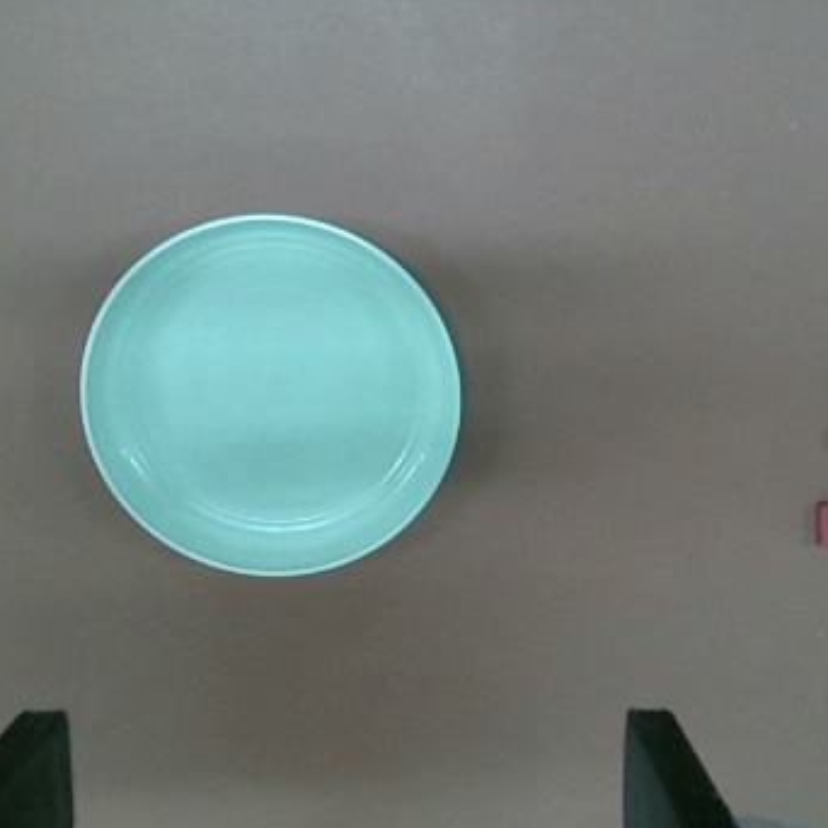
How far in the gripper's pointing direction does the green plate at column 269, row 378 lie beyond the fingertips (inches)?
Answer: 13.7in
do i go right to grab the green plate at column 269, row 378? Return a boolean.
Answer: False
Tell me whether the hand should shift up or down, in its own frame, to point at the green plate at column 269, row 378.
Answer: Up
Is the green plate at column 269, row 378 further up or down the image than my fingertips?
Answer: Up
